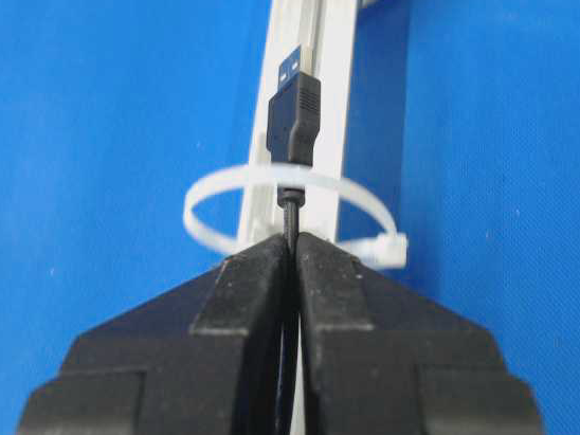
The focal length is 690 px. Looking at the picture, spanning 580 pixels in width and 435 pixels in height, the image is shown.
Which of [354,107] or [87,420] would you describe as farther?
[354,107]

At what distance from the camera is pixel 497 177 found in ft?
0.807

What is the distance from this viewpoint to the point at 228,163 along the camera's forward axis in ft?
0.806

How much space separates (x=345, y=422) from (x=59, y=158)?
196 millimetres

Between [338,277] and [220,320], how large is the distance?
2.6 cm

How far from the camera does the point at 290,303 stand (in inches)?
5.17

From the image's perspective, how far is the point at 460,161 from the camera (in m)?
0.248

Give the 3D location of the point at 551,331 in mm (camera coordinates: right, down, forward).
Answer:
(85, 37, 222)

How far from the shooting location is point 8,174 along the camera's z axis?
9.48 inches

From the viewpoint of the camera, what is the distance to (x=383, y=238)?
0.608 ft

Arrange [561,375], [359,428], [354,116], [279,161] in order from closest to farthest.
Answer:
[359,428] < [279,161] < [561,375] < [354,116]

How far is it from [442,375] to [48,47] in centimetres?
22.9

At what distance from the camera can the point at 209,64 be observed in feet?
0.866

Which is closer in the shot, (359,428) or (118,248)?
(359,428)

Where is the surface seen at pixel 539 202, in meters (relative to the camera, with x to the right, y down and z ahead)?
(0.088, -0.005, 0.242)

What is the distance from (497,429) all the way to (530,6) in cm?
24.0

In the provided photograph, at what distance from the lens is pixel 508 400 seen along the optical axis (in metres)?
0.078

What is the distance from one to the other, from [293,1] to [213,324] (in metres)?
0.165

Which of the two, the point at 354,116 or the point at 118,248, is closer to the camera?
the point at 118,248

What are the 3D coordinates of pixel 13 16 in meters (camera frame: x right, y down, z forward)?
(-0.108, -0.079, 0.270)

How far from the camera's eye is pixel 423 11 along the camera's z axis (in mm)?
275

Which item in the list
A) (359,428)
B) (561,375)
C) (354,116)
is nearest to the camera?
(359,428)
